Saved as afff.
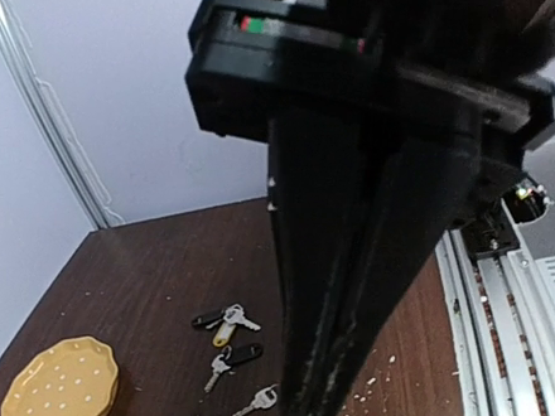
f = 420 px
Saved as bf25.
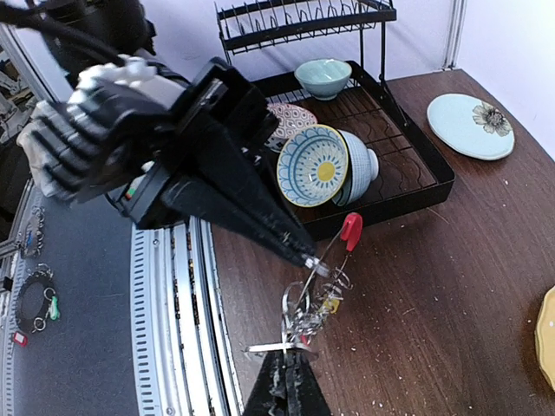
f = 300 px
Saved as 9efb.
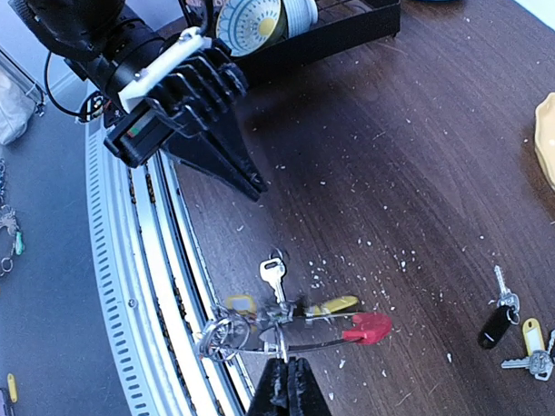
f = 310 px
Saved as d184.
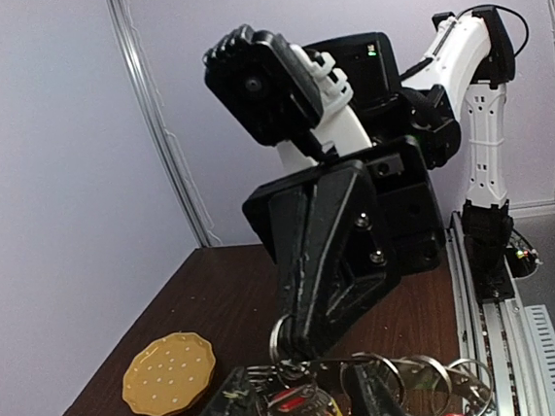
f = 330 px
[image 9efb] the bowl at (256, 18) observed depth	410 mm.
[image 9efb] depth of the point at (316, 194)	328 mm.
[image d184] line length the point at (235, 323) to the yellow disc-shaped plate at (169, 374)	167 mm.
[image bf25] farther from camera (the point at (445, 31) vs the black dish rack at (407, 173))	The point at (445, 31).
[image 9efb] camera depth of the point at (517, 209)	266 mm.
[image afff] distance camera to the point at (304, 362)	90 mm.
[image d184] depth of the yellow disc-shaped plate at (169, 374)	527 mm.
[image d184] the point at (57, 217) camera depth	586 mm.
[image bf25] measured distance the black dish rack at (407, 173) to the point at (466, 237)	142 mm.
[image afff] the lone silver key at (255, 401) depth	411 mm.
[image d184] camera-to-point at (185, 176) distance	934 mm.
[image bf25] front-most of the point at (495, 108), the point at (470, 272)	The point at (470, 272).
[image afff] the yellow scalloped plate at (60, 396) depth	472 mm.
